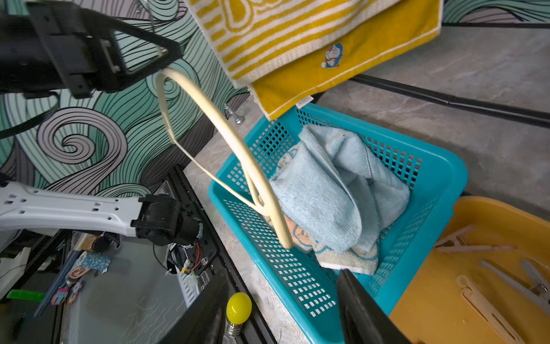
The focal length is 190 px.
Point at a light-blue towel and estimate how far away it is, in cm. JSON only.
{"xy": [341, 194], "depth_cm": 28.4}
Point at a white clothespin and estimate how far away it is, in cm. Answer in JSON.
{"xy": [459, 246], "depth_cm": 26.2}
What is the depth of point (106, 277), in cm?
59.4
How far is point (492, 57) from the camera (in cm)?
37.2
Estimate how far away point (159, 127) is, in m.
0.620
